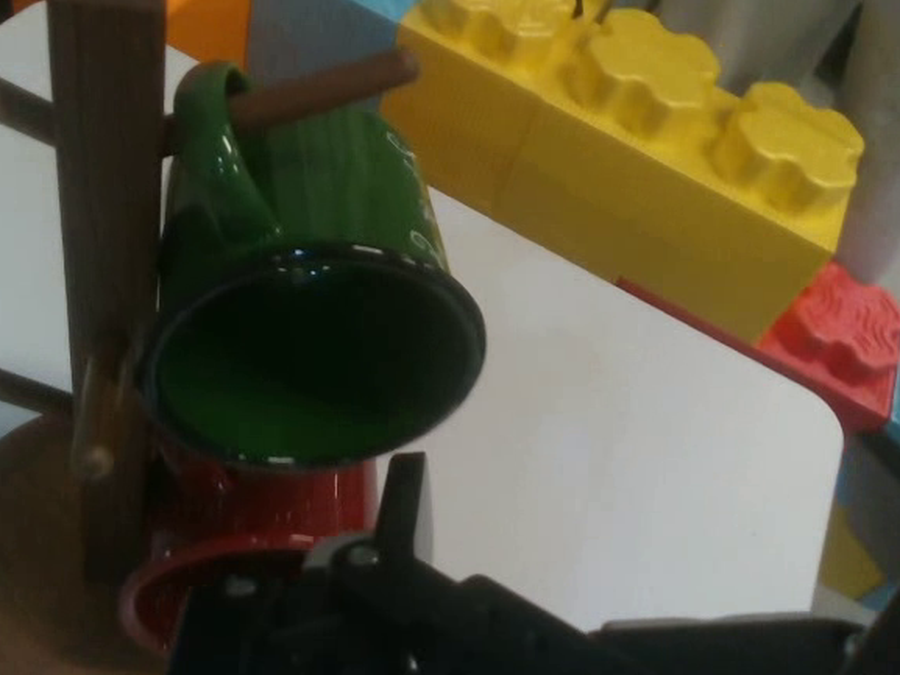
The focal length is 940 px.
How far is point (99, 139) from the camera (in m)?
0.212
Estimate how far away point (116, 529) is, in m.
0.364
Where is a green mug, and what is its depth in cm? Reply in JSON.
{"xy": [315, 342], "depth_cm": 30.6}
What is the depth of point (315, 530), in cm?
31.9
